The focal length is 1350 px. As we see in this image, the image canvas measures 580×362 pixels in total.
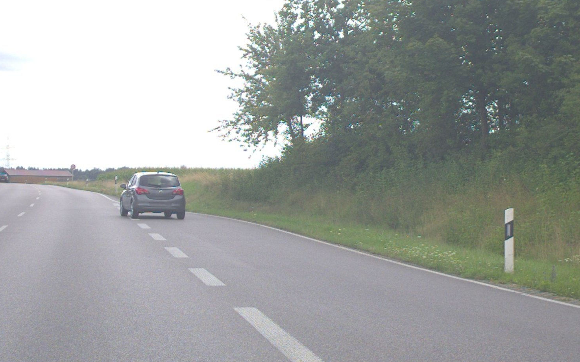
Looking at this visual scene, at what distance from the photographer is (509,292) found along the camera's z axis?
17797 millimetres

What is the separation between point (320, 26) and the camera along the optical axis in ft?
179

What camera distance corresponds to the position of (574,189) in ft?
106

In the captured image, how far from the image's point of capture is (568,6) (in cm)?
3877

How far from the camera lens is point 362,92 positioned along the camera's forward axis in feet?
172

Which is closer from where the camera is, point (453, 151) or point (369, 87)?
point (453, 151)

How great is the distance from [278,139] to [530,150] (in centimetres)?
2568

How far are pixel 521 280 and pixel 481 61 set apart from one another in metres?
26.0

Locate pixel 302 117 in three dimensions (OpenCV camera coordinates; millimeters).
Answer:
(520, -2644, 56591)

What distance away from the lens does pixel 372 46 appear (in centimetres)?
5199

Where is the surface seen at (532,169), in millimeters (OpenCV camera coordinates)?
(6725, -328, 37394)

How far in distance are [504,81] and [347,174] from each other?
41.5 ft

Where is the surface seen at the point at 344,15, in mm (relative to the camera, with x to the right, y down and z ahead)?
(2159, -6515, 53473)

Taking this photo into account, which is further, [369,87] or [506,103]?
[369,87]

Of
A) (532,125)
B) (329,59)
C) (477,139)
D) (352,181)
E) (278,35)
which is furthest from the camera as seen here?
(278,35)

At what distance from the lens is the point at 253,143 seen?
60.4 metres

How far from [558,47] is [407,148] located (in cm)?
846

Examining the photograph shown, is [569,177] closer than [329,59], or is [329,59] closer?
[569,177]

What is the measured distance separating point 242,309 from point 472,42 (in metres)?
27.9

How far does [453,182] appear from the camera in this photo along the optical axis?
39672 millimetres

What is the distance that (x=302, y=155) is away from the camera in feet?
179

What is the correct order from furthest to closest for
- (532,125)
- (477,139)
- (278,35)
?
(278,35) > (477,139) > (532,125)

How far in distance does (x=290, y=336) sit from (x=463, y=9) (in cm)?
3117
